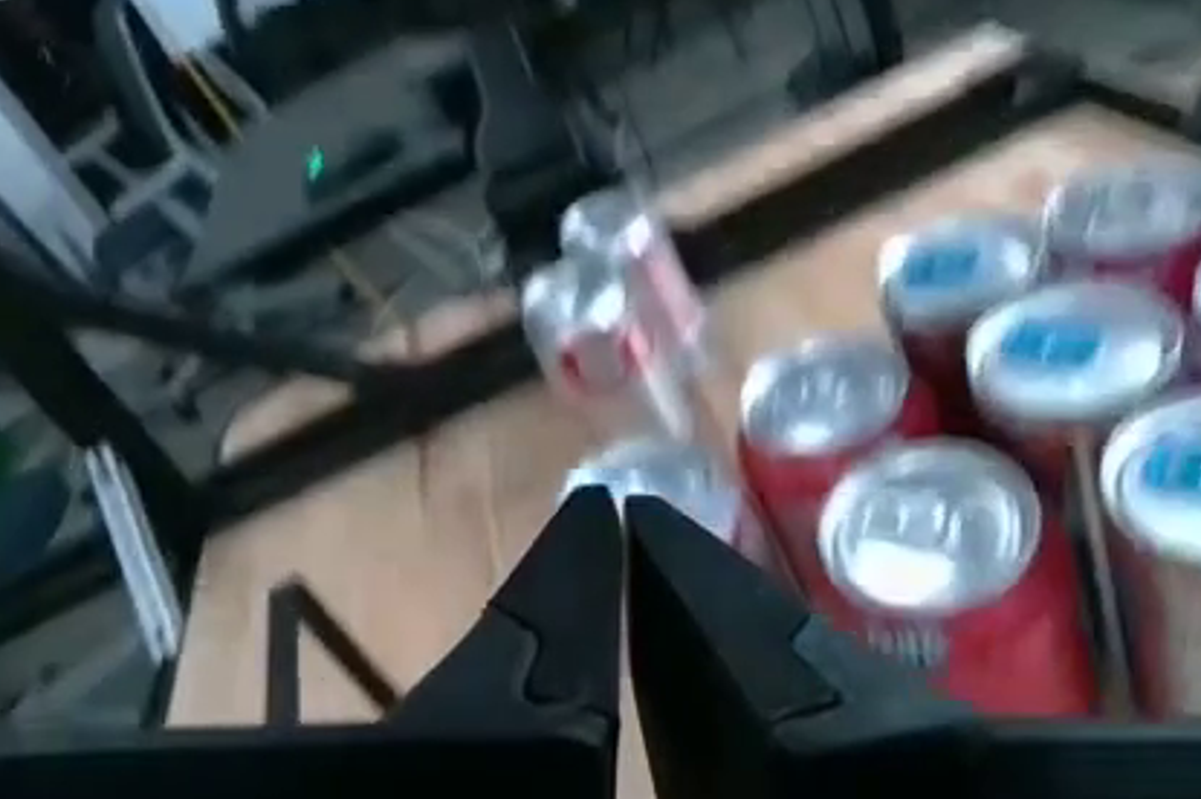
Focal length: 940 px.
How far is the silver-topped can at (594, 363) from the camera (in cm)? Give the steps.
True span ~ 6.0 cm
Opposite edges: (554, 388), (646, 333)
Span in the image = sqrt((646 - 554)**2 + (388 - 333)**2) = 107 px
Depth = focal length * true span / span in the image = 940 * 6.0 / 107 = 52.7 cm
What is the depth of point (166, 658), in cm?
62.5
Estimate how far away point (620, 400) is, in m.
0.530
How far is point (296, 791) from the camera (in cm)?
3.4
